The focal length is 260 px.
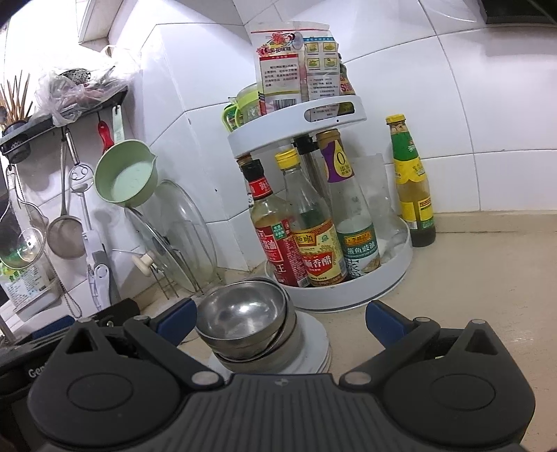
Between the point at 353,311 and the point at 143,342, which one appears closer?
the point at 143,342

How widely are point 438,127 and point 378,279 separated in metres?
0.333

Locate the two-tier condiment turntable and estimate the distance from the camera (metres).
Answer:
(383, 278), 0.386 metres

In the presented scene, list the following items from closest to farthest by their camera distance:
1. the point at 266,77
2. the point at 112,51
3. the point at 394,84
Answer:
the point at 266,77, the point at 394,84, the point at 112,51

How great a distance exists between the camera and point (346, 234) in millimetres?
386

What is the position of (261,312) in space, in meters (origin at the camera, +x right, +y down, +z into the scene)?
(-0.023, 0.090, 0.319)

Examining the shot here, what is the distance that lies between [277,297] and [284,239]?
0.113m

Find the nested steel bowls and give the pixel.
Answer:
[244,316]

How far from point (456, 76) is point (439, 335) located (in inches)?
20.39

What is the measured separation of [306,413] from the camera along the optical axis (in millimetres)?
44

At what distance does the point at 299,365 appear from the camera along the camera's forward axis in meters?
0.303

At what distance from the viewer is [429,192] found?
44.7cm

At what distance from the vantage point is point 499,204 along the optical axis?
1.288ft

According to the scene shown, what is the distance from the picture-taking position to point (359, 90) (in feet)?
1.578

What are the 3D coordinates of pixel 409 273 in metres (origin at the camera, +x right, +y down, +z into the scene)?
(0.234, 0.058, 0.428)

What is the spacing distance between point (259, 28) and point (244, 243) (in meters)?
0.428

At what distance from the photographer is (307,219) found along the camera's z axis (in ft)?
1.190

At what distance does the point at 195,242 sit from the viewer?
0.582 meters

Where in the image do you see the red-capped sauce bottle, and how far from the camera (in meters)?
(275,240), 0.404 meters

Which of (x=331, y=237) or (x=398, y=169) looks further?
(x=398, y=169)
